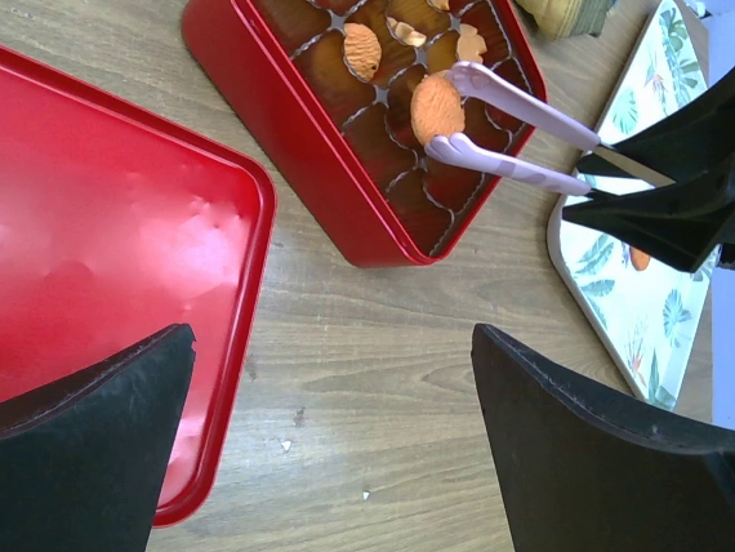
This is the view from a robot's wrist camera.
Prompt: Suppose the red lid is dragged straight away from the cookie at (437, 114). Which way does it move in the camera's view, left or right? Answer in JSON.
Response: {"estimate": "left"}

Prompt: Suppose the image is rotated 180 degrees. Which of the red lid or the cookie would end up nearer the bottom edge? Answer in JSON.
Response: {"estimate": "the cookie"}

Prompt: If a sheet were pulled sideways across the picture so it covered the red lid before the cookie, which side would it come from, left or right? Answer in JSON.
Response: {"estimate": "left"}

